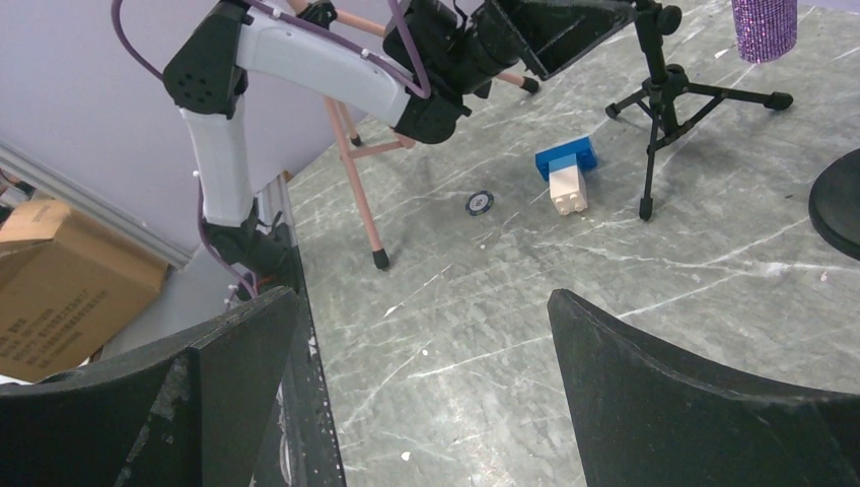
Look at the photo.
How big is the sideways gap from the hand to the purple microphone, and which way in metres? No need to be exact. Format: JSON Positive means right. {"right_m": 0.25}
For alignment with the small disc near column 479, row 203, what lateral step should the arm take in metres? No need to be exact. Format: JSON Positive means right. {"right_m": 0.06}
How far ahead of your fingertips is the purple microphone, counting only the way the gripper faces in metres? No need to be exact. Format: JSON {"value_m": 0.24}
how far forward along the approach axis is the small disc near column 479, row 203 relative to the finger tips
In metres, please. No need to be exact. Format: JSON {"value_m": 0.33}
